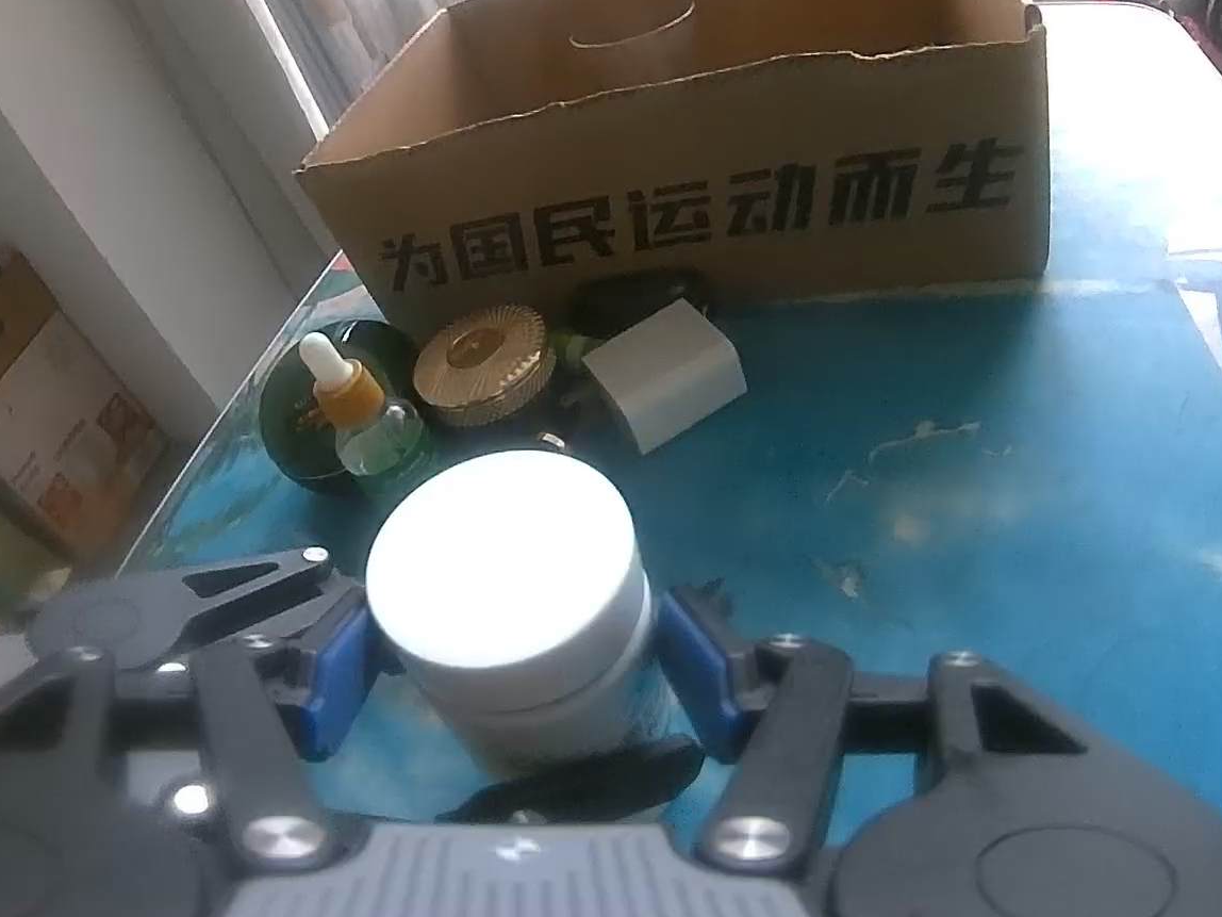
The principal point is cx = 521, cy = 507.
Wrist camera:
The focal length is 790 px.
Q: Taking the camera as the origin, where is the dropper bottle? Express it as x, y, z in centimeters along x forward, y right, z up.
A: 28.2, -4.8, -0.6
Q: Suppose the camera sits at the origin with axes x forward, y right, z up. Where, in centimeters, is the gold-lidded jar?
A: 30.8, -1.1, 2.5
